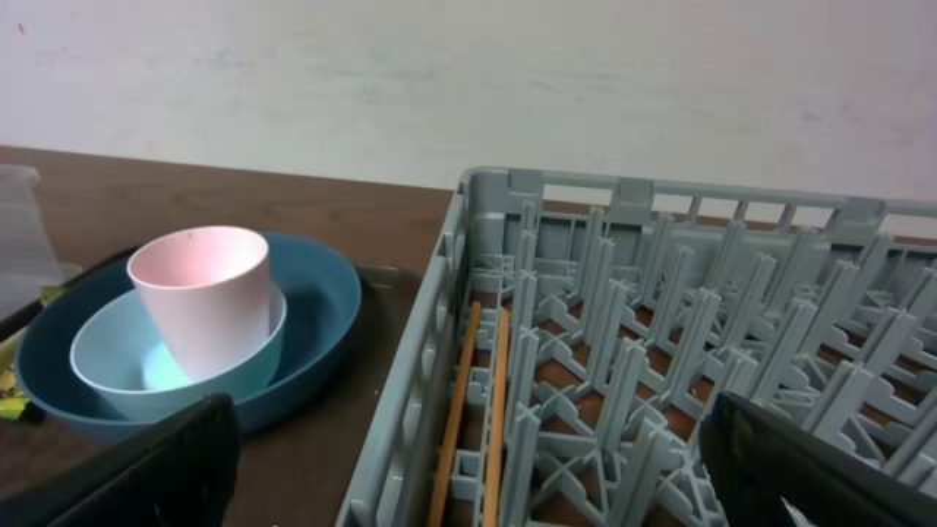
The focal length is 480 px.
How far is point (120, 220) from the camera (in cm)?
52.1
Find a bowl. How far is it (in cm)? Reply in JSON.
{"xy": [125, 365], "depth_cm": 29.1}
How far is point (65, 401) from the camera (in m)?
0.26
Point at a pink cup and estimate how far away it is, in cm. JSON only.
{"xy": [199, 270], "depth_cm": 30.9}
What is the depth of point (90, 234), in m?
0.49
